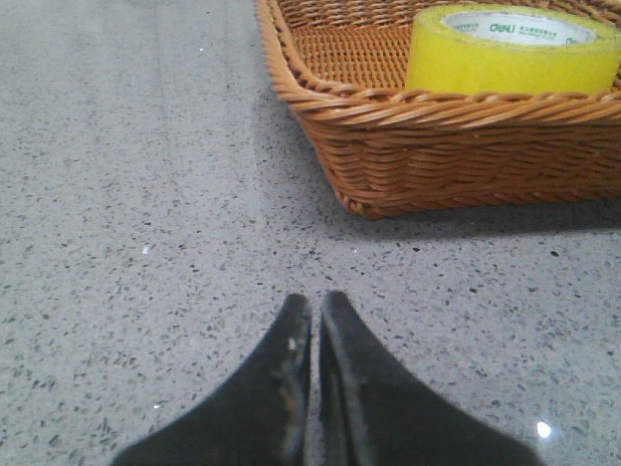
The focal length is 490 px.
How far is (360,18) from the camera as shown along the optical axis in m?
0.44

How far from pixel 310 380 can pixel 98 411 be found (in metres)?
0.10

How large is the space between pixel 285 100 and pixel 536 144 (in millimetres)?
97

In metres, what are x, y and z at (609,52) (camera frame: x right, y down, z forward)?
(0.143, -0.086, 0.232)

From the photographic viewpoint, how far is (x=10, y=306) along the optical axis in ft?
0.58

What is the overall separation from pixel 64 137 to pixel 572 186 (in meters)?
0.27

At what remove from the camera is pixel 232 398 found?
0.07 m

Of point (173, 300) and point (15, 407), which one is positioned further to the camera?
point (173, 300)

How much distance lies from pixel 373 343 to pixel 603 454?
96mm

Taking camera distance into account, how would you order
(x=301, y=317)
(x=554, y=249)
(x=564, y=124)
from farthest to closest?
(x=554, y=249) → (x=564, y=124) → (x=301, y=317)

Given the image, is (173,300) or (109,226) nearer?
(173,300)

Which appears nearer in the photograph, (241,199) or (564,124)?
(564,124)

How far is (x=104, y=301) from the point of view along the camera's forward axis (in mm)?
179

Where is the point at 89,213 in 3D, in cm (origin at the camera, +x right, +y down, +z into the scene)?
(-9.9, -0.9, 22.1)

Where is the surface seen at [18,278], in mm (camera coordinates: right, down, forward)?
(-109, 17, 187)

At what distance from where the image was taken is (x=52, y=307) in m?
0.18

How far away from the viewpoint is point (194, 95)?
334mm

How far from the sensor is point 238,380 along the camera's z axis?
0.07 metres

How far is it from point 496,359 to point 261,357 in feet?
0.36

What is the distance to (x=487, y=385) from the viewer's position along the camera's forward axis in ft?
0.51

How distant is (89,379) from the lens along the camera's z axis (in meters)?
0.15

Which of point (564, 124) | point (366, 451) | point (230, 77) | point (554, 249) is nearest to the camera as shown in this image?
point (366, 451)

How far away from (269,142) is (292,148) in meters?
0.01
